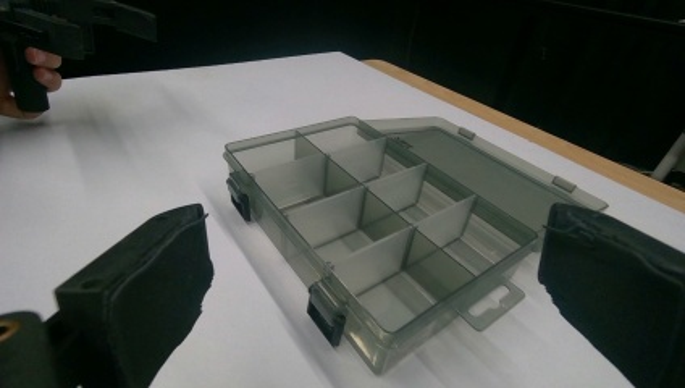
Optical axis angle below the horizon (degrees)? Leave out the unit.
36
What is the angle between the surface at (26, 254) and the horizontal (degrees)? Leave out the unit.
0
